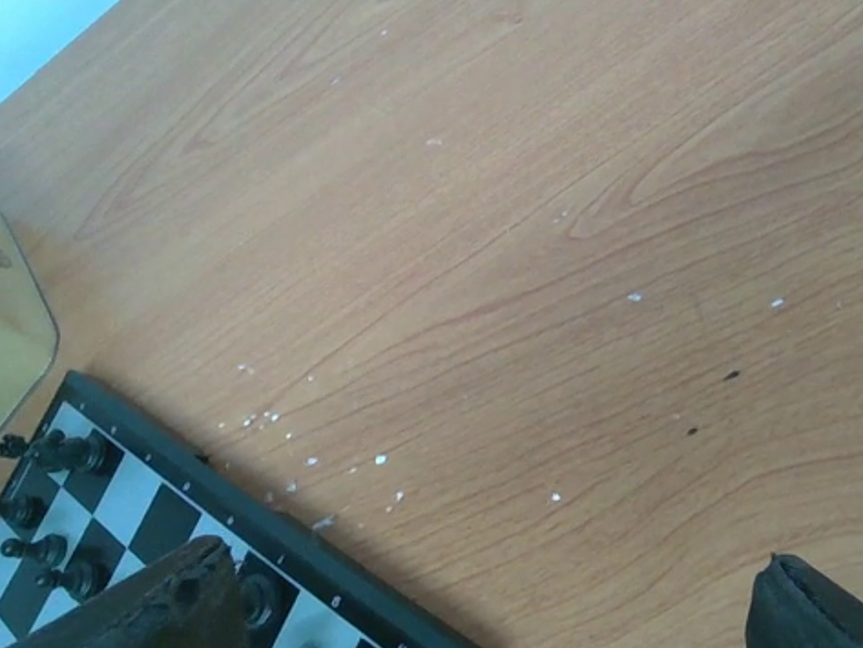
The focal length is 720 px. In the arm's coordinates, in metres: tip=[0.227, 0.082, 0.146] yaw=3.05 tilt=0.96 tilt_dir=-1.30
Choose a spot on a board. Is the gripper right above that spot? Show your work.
Board: pixel (154, 495)
Where the gripper would land: (717, 603)
Error right in the image ≈ -0.229 m
Error up in the image ≈ 0.046 m
Image right, in the arm's axes = (cos(yaw), sin(yaw)) = (cos(3.05), sin(3.05)) = (-0.996, 0.091)
Image up, in the arm's axes = (-sin(yaw), cos(yaw)) = (-0.091, -0.996)
Move = error right * image right + error up * image up = -0.229 * (-0.996, 0.091) + 0.046 * (-0.091, -0.996) = (0.224, -0.067) m
Target = tip + move = (0.227, 0.082) + (0.224, -0.067) = (0.451, 0.015) m
Length of the move = sqrt(0.224^2 + (-0.067)^2) = 0.234 m
Lined up (within 0.02 m)? 0.234 >= 0.02, so no
